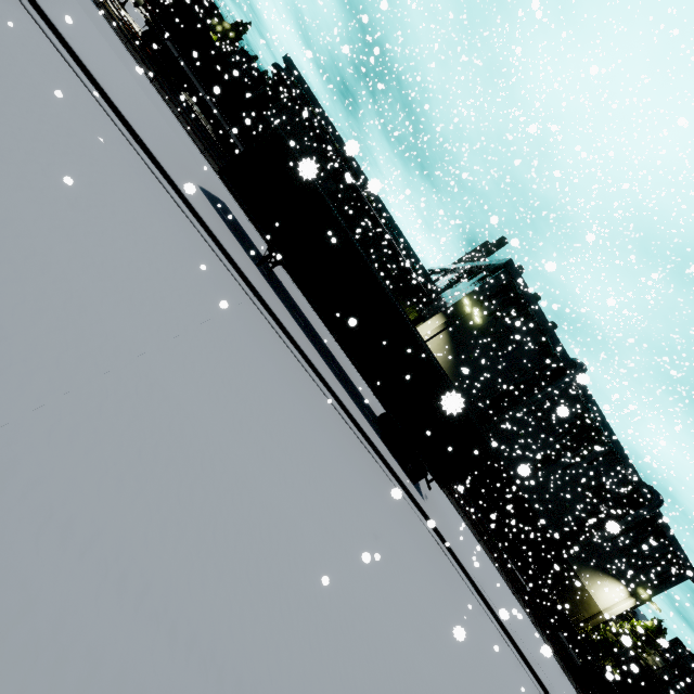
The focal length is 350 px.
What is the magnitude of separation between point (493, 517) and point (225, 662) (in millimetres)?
10736

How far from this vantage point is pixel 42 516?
8.78 ft

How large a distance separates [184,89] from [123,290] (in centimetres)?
2742

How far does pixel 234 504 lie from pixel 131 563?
5.42 feet

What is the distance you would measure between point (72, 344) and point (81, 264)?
1.63 m

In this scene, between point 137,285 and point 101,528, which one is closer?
point 101,528

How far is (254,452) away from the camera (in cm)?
584

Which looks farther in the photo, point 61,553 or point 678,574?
point 678,574

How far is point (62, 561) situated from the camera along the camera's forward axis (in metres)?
2.61

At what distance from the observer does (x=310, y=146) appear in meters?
39.8

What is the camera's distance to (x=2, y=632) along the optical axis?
2.13 metres

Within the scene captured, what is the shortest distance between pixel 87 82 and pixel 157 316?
858 cm

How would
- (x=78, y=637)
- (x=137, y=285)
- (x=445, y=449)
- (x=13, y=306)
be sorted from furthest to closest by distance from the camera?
(x=445, y=449), (x=137, y=285), (x=13, y=306), (x=78, y=637)

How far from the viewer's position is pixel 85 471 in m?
3.16

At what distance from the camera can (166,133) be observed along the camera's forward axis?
1341 centimetres

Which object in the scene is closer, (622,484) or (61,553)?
(61,553)

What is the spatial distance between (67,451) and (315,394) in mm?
8023

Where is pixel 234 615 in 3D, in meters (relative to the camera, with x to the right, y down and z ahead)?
(-1.18, 2.81, 3.64)

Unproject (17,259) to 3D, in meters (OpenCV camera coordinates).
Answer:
(-3.73, -0.99, 3.94)

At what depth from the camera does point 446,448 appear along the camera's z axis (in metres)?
14.3

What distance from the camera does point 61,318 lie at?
396 centimetres

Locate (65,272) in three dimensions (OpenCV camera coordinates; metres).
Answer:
(-3.62, -0.96, 4.46)

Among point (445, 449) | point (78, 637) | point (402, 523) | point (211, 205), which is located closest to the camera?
point (78, 637)
